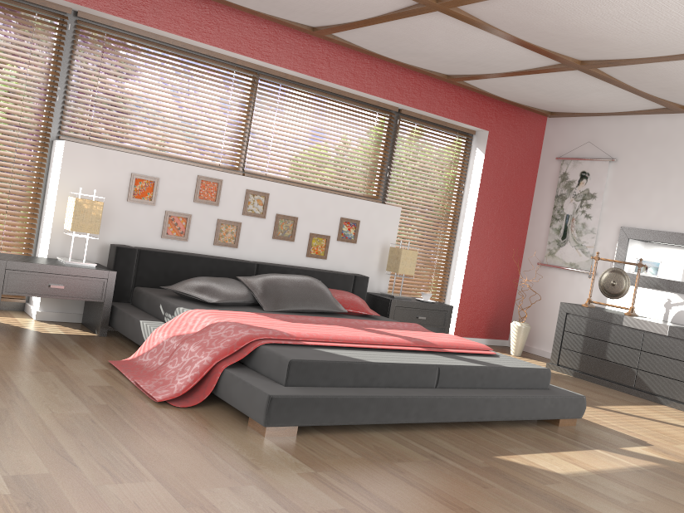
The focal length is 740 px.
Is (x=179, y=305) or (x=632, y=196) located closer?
(x=179, y=305)

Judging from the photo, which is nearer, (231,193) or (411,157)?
(231,193)

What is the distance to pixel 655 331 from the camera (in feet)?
18.9

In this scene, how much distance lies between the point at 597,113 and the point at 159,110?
3.92 metres

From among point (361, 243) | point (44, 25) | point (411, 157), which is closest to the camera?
point (44, 25)

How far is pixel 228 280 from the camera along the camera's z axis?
5025 millimetres

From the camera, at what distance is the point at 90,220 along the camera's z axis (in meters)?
4.72

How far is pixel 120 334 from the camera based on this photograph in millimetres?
4893

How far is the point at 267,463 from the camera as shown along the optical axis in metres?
2.82

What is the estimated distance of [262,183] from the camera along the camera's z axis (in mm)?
5716

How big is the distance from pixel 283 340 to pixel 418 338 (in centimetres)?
102

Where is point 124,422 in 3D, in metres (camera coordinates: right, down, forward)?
(-0.89, 0.68, 3.04)

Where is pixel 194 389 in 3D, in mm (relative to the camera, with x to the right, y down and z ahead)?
(-702, 636, 3525)

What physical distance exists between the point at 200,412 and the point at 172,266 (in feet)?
6.58

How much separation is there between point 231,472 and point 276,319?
175cm

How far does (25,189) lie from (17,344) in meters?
1.34

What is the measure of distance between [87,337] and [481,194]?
4087mm

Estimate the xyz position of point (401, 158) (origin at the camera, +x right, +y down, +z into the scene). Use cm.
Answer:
(56, -92, 689)

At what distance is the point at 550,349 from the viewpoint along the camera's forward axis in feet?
23.7

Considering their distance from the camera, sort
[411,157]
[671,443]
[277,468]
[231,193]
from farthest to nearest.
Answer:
[411,157], [231,193], [671,443], [277,468]

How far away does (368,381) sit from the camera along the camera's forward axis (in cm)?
359

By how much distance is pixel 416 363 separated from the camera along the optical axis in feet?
12.4

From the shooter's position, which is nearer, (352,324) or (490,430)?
(490,430)
